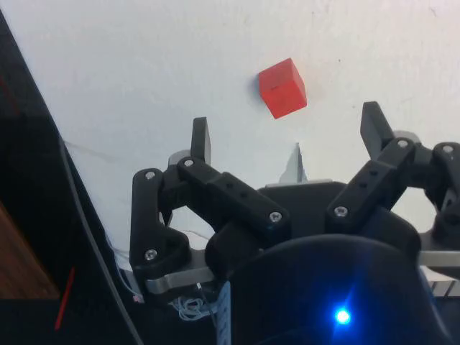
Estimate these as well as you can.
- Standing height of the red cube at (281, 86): 2.1 in.
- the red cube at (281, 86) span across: 2.3 in.
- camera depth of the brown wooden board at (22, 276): 44.7 in.
